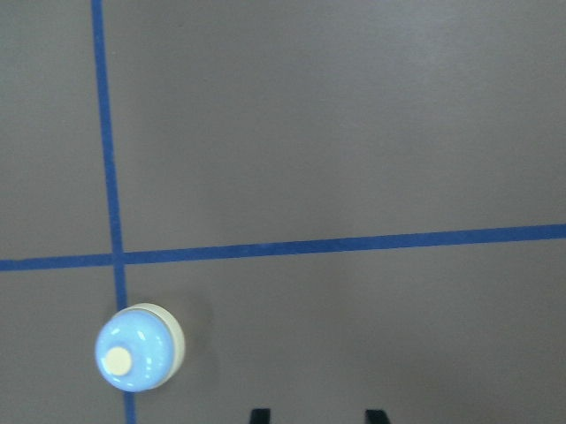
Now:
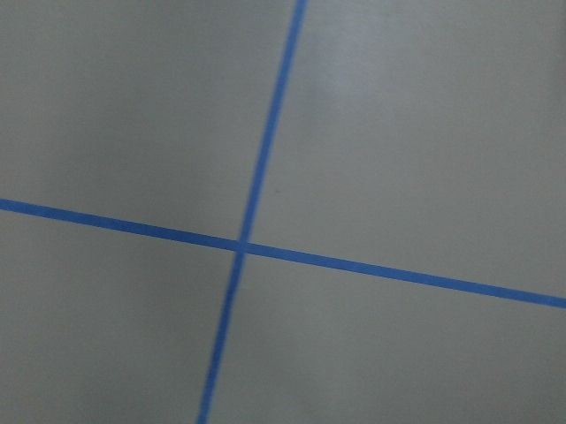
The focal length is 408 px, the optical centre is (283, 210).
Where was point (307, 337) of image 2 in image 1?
out of view
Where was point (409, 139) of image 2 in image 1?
out of view
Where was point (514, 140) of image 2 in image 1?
out of view
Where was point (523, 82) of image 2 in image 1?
out of view
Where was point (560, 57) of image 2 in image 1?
out of view
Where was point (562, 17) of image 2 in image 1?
out of view
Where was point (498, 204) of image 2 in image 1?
out of view
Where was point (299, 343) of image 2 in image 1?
out of view
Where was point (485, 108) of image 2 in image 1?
out of view
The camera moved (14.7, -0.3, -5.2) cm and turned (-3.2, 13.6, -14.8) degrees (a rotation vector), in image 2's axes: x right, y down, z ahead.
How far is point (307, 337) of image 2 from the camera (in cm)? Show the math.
Match in image 1: out of view, so can't triangulate
Depth by eye ≈ 38.2 cm
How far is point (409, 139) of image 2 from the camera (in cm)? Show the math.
Match in image 1: out of view, so can't triangulate
Depth by eye ≈ 38.2 cm
